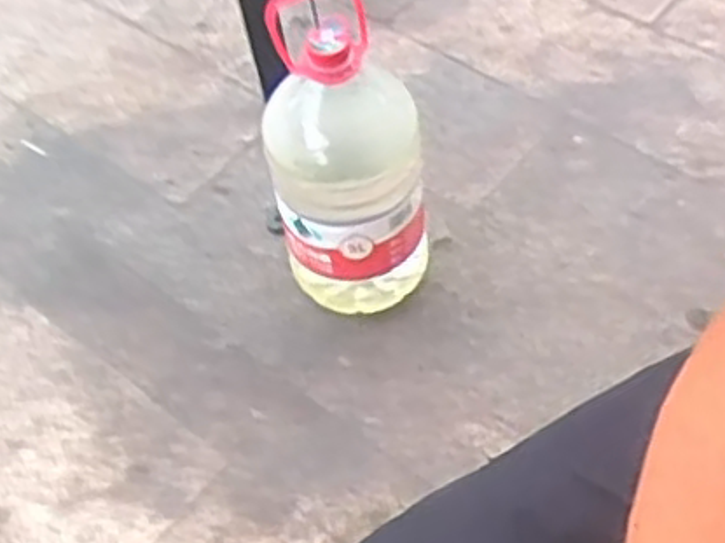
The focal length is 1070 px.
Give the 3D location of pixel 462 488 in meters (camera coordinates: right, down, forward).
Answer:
(0.051, 0.111, 0.549)

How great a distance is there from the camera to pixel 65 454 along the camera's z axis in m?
1.079

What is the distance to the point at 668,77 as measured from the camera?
133.7 centimetres

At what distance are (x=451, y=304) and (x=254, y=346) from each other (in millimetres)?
216

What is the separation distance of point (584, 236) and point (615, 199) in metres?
0.070

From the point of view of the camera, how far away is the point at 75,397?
1.108m

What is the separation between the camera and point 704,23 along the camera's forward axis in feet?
4.547

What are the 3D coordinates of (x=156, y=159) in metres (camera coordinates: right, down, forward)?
(-0.237, -0.129, 1.247)

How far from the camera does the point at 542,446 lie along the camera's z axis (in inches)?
21.32

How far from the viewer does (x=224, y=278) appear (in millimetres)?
1194

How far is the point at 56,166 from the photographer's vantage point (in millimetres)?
1257

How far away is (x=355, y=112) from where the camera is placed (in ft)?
3.307

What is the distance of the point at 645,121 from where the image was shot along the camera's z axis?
1.301m

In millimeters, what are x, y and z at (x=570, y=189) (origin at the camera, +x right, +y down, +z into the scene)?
(244, -96, 1245)

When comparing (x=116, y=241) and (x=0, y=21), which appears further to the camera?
(x=0, y=21)

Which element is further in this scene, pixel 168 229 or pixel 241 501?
pixel 168 229

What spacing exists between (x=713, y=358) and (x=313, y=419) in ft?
2.675

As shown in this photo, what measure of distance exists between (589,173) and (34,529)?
720 millimetres

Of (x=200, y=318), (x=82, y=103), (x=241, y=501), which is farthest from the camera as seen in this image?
(x=82, y=103)

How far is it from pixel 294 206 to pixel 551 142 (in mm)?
408

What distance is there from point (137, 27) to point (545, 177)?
1.777 feet

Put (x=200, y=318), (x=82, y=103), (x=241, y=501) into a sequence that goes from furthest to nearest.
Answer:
(x=82, y=103), (x=200, y=318), (x=241, y=501)

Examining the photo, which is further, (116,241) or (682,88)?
(682,88)
